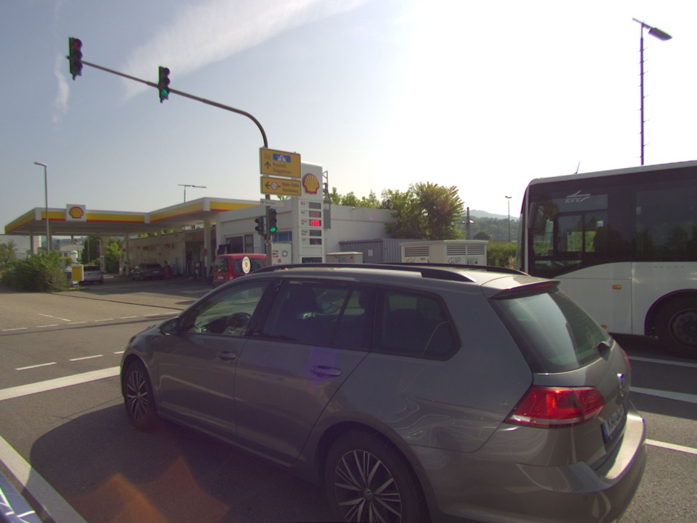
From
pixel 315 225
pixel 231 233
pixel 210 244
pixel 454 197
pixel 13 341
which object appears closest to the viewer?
pixel 13 341

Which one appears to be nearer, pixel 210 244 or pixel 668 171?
pixel 668 171

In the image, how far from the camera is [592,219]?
750 cm

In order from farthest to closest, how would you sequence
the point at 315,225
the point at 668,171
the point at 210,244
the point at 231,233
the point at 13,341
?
the point at 210,244, the point at 231,233, the point at 315,225, the point at 13,341, the point at 668,171

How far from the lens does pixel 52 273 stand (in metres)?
26.5

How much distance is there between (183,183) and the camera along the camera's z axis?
166ft

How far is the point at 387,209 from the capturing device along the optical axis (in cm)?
2608

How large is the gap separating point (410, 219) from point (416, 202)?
1216 millimetres

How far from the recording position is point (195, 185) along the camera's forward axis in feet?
168

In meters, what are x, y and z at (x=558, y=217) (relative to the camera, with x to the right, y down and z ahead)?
(3.75, -0.77, 7.89)

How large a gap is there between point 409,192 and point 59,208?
956 inches

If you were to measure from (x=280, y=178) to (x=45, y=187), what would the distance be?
2252 cm

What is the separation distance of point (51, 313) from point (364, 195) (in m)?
18.4

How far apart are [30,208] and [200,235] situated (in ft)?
38.6

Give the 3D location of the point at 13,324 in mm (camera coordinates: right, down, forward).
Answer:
(-8437, 1550, 10687)

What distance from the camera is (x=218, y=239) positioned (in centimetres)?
3281

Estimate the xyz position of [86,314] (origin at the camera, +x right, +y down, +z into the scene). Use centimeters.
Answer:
(-800, 157, 1302)

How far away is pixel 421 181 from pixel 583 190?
17.3m

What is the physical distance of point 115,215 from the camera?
32.5m

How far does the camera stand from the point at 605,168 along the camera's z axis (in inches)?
320

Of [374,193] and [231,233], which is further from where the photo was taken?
[374,193]

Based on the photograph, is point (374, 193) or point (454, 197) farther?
point (374, 193)

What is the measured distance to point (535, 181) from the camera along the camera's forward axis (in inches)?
318
